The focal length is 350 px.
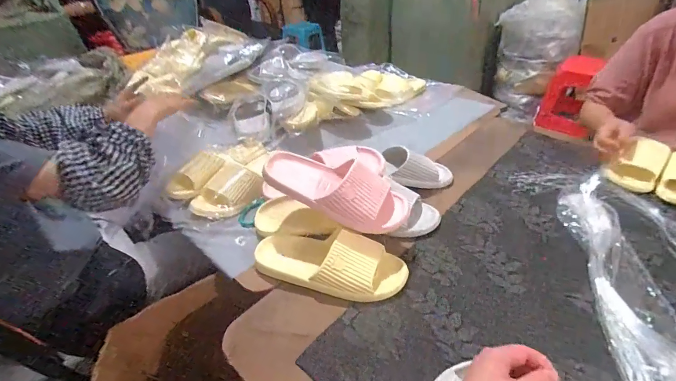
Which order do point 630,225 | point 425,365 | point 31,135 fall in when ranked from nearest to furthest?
point 425,365
point 630,225
point 31,135

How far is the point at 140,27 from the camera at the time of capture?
1459 mm

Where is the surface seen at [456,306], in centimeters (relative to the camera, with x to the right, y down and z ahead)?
(18.6, 18.2, 55.2)

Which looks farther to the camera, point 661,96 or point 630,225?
point 661,96

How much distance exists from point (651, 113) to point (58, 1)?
2442 mm

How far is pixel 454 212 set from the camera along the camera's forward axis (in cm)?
72.0

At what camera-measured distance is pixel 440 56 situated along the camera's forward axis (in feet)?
6.877

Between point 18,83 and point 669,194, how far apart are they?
1733 mm

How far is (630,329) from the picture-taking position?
19.60 inches

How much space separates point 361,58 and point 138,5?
1.240 metres

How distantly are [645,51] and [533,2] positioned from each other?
177.5 centimetres

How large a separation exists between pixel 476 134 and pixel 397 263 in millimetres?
565

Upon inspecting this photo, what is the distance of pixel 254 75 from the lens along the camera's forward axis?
3.686 ft

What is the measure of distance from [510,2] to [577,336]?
2.363 metres

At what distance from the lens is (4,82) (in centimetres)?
101.1

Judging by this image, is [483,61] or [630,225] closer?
[630,225]

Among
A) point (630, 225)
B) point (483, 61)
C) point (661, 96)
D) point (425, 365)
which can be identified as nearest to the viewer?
point (425, 365)

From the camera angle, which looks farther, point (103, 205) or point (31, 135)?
point (31, 135)

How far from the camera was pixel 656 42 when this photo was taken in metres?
0.886

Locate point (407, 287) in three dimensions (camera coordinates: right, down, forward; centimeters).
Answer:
(11.4, 15.9, 58.2)

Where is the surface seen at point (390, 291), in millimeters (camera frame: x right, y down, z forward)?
(85, 162, 566)

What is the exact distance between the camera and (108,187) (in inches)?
21.90

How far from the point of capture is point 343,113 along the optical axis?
0.980m
